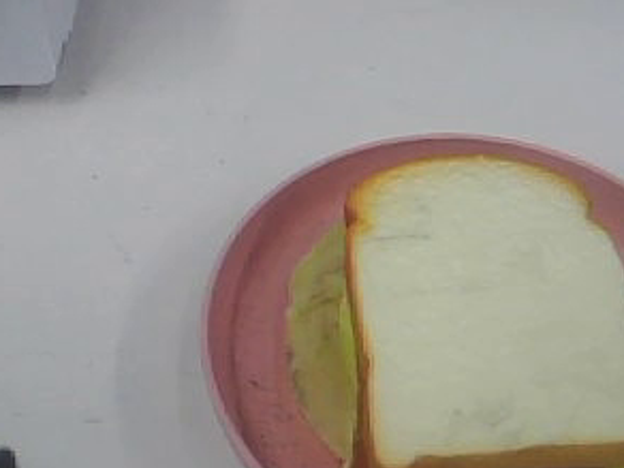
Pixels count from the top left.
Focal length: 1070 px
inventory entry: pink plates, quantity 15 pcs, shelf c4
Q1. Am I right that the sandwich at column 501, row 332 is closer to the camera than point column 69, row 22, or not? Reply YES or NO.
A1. YES

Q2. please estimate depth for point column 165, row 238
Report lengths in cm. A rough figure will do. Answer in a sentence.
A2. Point column 165, row 238 sits about 47 centimeters away.

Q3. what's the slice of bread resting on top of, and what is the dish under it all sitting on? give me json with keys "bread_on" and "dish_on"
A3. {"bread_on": "a flat yellow-green piece", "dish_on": "a white surface"}

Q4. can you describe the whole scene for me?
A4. a round pink plate sits on a white surface, holding a slice of white bread with a golden brown crust over a flat yellow-green piece. the plate runs off the right and bottom of the view. there's part of a pale grey or white object in the top left corner and a bit of something dark in the bottom left.

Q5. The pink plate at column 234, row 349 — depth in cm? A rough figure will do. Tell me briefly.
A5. Somewhere near 42 centimeters.

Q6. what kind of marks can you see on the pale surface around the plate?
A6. small dark specks and faint scuffs

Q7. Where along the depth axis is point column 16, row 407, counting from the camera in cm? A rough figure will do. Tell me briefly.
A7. Estimated at 41 centimeters.

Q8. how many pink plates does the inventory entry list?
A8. 15 pcs

